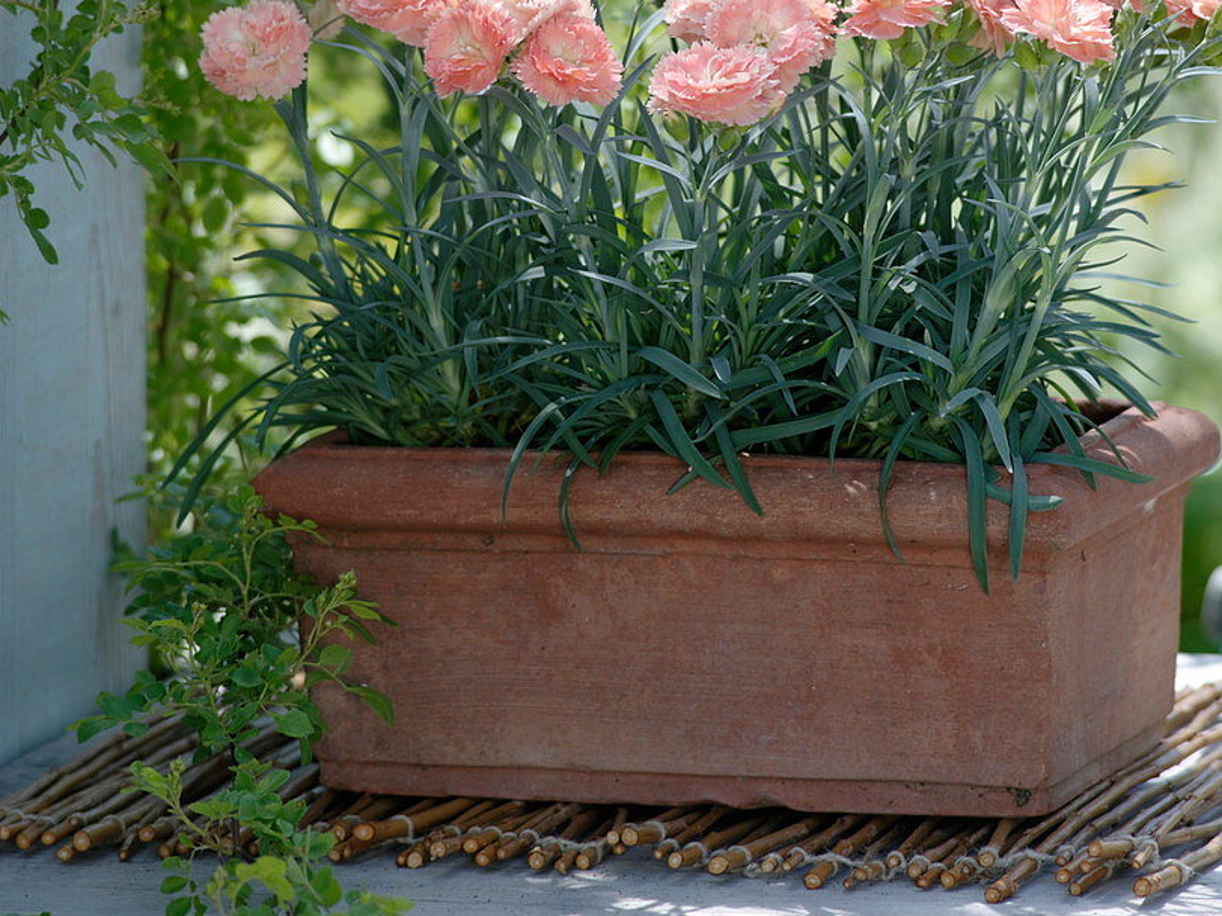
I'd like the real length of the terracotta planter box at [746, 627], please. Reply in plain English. Around 38.8 centimetres long.
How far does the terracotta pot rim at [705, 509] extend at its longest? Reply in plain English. Maybe 42.0 centimetres.
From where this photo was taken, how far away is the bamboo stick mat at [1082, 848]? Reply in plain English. Depth: 115.8 centimetres.
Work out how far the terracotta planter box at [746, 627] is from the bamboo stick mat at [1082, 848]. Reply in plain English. 17.5 centimetres
